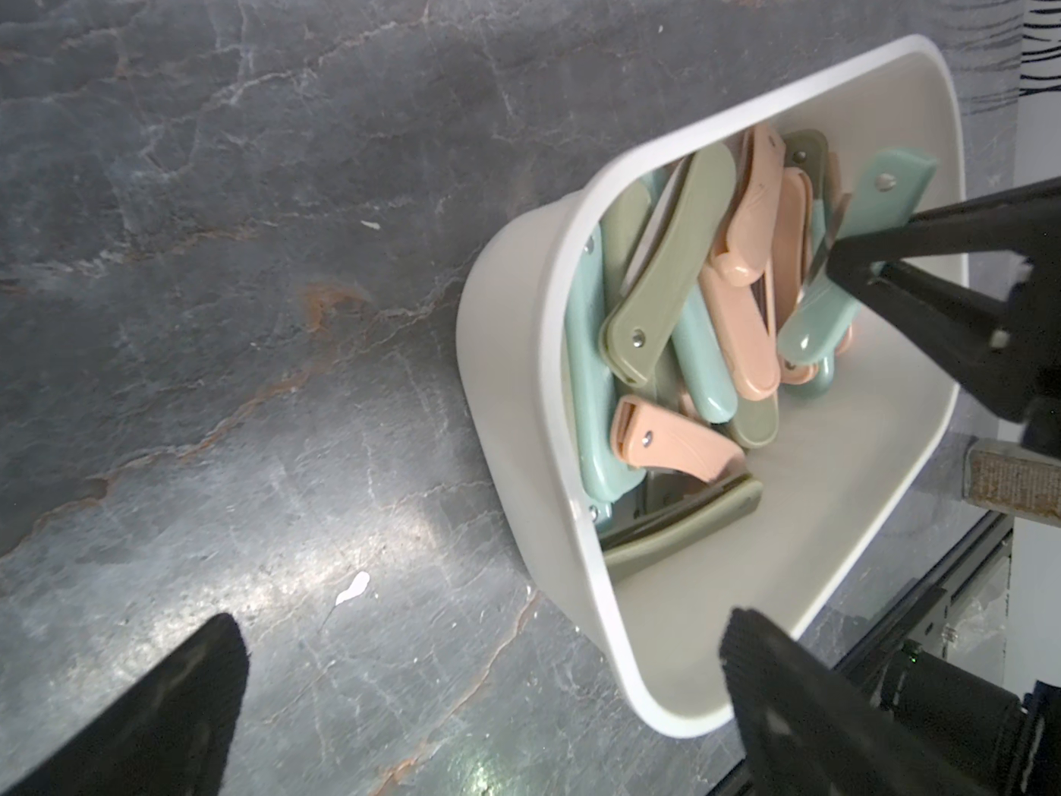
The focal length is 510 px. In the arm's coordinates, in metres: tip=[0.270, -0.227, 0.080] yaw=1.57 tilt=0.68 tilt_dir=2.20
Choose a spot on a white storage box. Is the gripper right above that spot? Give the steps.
White storage box: pixel (848, 452)
Going straight down, the gripper lands at: (350, 502)
Error right in the image ≈ 0.215 m
Error up in the image ≈ -0.008 m, ignoring height (the point only appears above the landing spot because of the viewpoint)
Image right, in the arm's axes = (cos(yaw), sin(yaw)) = (cos(1.57), sin(1.57)) = (0.001, 1.000)
Image up, in the arm's axes = (-sin(yaw), cos(yaw)) = (-1.000, 0.001)
Move = error right × image right + error up × image up = 0.215 × (0.001, 1.000) + (-0.008) × (-1.000, 0.001) = (0.008, 0.215) m
Target = tip + move = (0.270, -0.227) + (0.008, 0.215) = (0.278, -0.012) m
Length of the move = √(0.008² + 0.215²) = 0.215 m
Lined up (within 0.02 m)? 0.215 ≥ 0.02, so no
